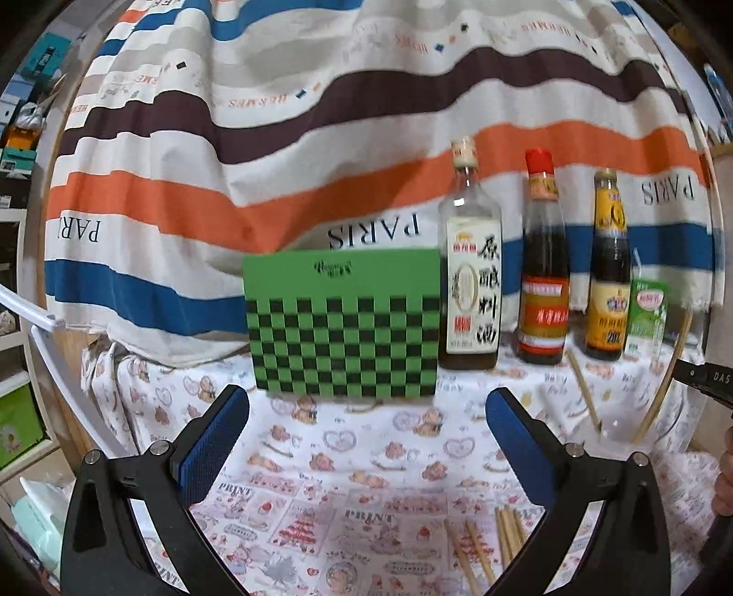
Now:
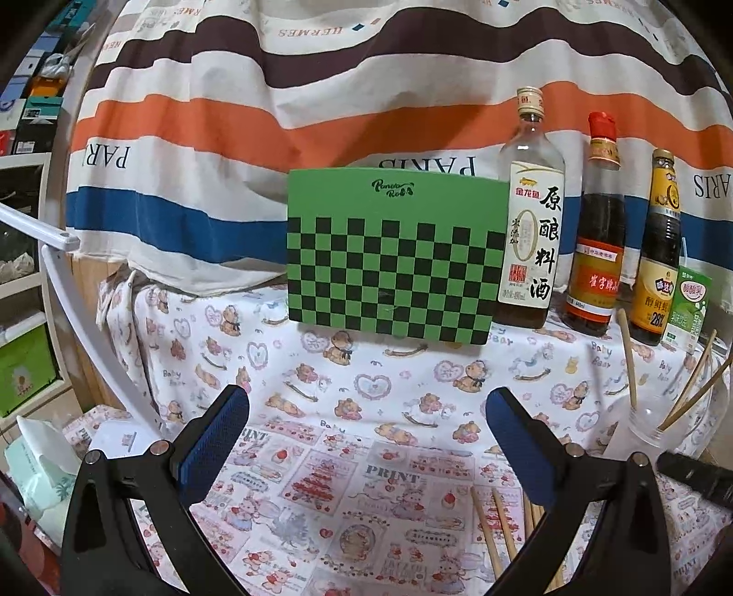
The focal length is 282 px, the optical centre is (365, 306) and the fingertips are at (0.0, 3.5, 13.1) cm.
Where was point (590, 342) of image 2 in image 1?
[543, 374]
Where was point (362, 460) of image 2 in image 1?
[340, 505]
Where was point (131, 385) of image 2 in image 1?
[121, 448]
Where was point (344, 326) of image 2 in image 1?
[305, 392]
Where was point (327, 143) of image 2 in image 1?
[277, 219]
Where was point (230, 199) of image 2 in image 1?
[194, 277]
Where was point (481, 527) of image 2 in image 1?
[456, 554]
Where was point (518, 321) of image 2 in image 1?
[468, 365]
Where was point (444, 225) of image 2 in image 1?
[381, 297]
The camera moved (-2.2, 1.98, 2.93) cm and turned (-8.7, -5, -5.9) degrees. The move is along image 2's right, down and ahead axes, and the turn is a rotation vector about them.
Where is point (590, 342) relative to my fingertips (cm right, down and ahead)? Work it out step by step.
Same point in image 1: (543, 374)
Lens distortion: too large to triangulate
Estimated depth ≈ 22.0 cm
Right of the camera ≈ 23.3 cm
Down from the camera ≈ 3.7 cm
From the fingertips = (right, down, depth) − fingertips = (23.3, 3.7, 22.0) − (0.0, 3.5, 13.1) = (23.3, 0.2, 8.9) cm
Between the fingers? no
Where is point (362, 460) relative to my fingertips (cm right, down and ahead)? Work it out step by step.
Same point in image 1: (340, 505)
Lens distortion: too large to triangulate
Estimated depth ≈ 26.6 cm
Right of the camera ≈ -0.3 cm
Down from the camera ≈ 16.3 cm
From the fingertips = (right, down, depth) − fingertips = (-0.3, 16.3, 26.6) − (0.0, 3.5, 13.1) = (-0.3, 12.8, 13.5) cm
Between the fingers? no
